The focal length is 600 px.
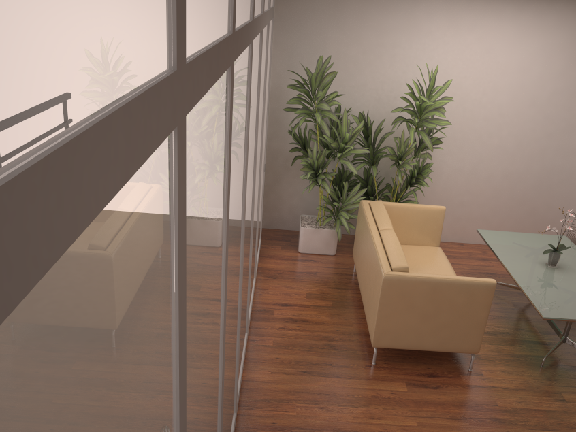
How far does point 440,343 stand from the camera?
181 inches

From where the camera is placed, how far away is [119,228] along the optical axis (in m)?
0.79

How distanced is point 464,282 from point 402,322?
21.8 inches

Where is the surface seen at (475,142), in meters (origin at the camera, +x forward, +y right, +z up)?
(6.97, 2.15, 0.83)

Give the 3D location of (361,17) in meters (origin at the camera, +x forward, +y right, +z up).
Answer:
(6.55, 0.77, 2.07)

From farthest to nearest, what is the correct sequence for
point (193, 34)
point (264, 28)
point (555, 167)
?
point (555, 167), point (264, 28), point (193, 34)

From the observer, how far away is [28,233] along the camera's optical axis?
49 cm

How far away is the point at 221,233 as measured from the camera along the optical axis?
7.16 feet

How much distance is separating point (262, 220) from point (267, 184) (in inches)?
16.6

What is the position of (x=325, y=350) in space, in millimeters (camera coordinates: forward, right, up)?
(4844, 309, -1098)

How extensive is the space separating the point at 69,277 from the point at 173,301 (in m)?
0.64

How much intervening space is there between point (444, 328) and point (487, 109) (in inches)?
127

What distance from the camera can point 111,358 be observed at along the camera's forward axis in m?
0.78

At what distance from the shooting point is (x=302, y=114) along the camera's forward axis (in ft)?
20.9

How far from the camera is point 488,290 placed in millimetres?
4447

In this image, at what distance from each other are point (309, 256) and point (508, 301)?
2126 mm

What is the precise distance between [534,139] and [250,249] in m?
4.13

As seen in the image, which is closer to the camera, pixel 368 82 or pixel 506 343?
pixel 506 343

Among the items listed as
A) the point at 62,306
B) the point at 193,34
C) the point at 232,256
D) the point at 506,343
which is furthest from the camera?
the point at 506,343

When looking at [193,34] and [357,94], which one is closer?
[193,34]

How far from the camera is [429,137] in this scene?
6.11m

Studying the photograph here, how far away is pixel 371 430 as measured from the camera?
3923 millimetres

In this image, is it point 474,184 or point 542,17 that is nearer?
point 542,17
